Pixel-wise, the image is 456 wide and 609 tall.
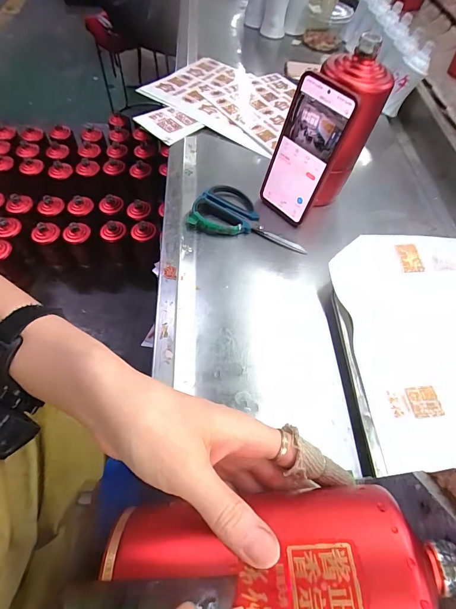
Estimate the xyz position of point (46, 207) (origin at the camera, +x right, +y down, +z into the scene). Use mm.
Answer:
(-568, -303, 1052)

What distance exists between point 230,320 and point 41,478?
266 mm

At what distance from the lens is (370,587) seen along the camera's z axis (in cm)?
17.2

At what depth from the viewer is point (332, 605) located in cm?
15.8

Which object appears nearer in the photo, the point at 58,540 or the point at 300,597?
the point at 300,597

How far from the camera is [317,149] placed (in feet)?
1.350

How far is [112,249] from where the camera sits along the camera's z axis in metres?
1.064

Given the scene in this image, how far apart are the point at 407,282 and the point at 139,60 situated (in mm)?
1703

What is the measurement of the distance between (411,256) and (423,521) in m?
0.306

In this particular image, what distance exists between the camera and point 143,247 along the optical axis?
1.057 meters

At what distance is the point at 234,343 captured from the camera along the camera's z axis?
0.377 m

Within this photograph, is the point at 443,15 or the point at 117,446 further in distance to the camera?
the point at 443,15

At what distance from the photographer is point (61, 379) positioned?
0.216 m

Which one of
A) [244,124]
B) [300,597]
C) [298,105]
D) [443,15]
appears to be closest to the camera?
[300,597]

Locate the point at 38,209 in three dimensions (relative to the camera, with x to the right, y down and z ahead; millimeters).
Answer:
(-594, -299, 1056)

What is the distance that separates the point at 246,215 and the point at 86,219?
770 mm

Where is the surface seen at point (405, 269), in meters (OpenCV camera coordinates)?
(0.223, -0.044, 0.422)

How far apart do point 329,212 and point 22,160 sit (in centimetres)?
114.0

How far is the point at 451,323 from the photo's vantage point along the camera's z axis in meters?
0.402

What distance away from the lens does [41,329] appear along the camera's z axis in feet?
0.784

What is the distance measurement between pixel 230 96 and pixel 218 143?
0.137 meters

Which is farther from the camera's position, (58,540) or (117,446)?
(58,540)

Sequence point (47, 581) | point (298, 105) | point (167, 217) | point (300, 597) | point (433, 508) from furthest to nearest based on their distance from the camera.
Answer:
point (167, 217)
point (298, 105)
point (47, 581)
point (433, 508)
point (300, 597)
